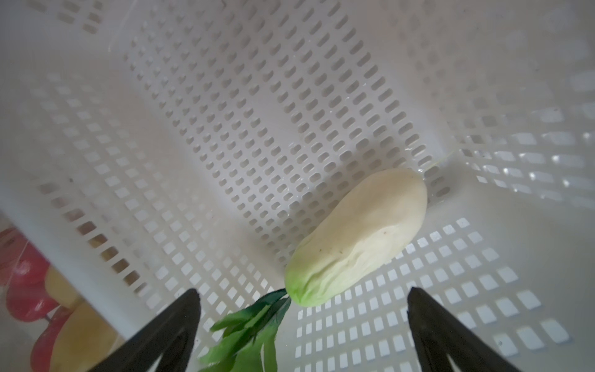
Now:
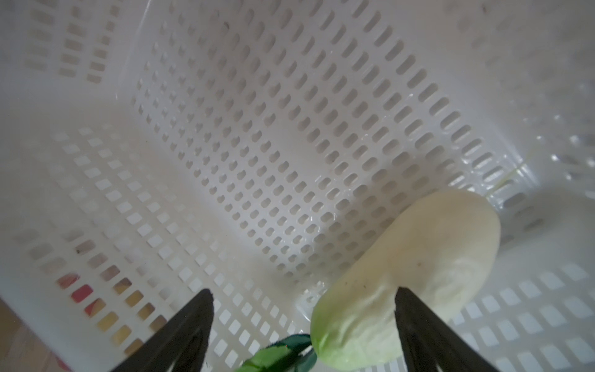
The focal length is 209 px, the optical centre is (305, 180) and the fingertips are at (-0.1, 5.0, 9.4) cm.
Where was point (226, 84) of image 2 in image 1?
[218, 54]
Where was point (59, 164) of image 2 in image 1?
[52, 102]
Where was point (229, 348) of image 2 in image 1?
[219, 300]
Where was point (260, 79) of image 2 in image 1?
[249, 54]
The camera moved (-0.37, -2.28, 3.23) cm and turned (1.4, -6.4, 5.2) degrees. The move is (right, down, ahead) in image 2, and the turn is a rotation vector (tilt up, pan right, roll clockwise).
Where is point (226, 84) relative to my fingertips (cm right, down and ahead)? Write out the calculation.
Match in image 1: (218, 54)
Lens distortion: small, but non-square pixels can throw off triangulation
Estimated depth: about 14.8 cm
Right of the camera: about -5.6 cm
Down from the camera: about -6.4 cm
From the fingertips = (right, down, depth) - fingertips = (-5.6, -6.4, 14.8) - (-0.1, 5.0, 9.4) = (-5.5, -11.4, 5.4) cm
Between the fingers? no
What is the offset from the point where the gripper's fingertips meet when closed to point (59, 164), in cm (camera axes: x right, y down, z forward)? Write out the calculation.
Match in image 1: (52, 102)
Lens distortion: small
With the camera's turn undone = (52, 102) rotated by (-1.4, 6.4, -5.2) degrees = (99, 136)
Disparity in x = 99 - 59 = 40 px
Pixels from centre = 99 - 305 = -206 px
Depth = (focal length * move right - pixels from centre * move ahead) / disparity = (209 * (-0.37) - (-206) * 3.23) / 40 = (-77.33 - (-665.38)) / 40 = 588.05 / 40 = 14.7 cm
Right of the camera = (x - centre x) * depth / focal length = (59 - 305) * 14.7 / 209 = -17.3 cm
Down from the camera = (y - centre y) * depth / focal length = (164 - 180) * 14.7 / 209 = -1.1 cm
From the fingertips = (right, down, depth) - fingertips = (-17.3, -1.1, 14.7) - (-0.1, 5.0, 9.4) = (-17.2, -6.1, 5.3) cm
Between the fingers? no
